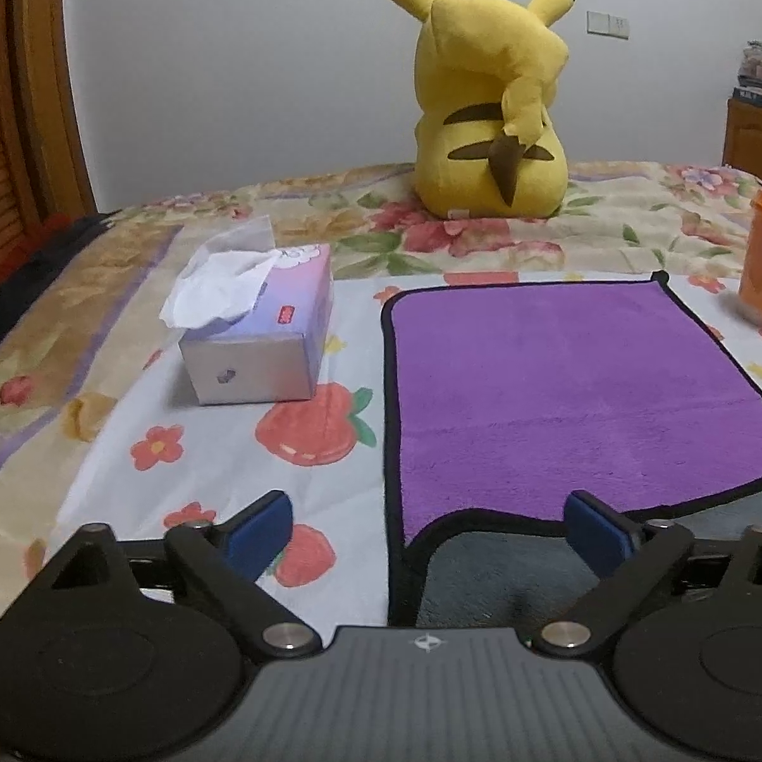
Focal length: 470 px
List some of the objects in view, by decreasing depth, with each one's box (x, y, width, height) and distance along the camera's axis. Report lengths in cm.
light switch: [586, 11, 44, 28], 121.2 cm
tissue box: [180, 245, 153, 159], 29.1 cm

